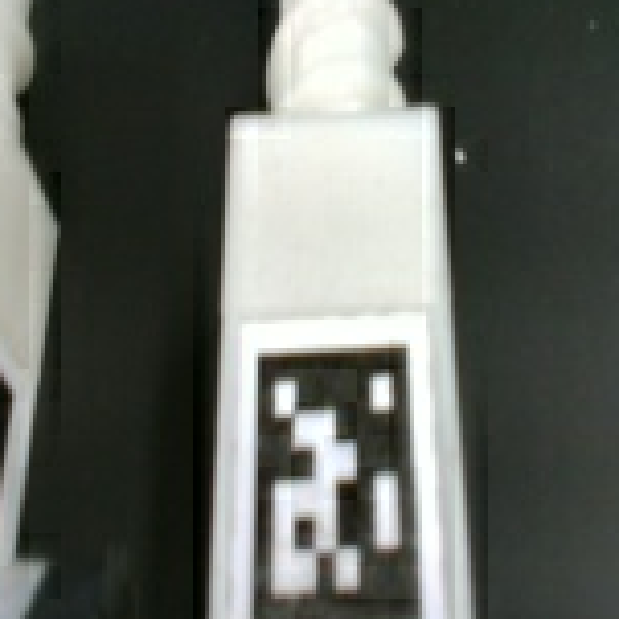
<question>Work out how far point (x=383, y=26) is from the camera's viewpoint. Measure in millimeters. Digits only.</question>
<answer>108</answer>
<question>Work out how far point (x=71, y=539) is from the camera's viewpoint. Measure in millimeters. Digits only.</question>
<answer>110</answer>
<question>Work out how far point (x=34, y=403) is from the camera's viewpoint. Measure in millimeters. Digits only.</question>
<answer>117</answer>
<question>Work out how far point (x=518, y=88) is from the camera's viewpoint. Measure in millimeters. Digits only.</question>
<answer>128</answer>
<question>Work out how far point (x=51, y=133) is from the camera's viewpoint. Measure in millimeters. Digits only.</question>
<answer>133</answer>
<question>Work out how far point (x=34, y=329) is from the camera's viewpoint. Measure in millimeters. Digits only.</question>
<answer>117</answer>
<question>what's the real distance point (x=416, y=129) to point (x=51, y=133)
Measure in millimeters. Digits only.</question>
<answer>78</answer>
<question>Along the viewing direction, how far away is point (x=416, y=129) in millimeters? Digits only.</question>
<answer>91</answer>
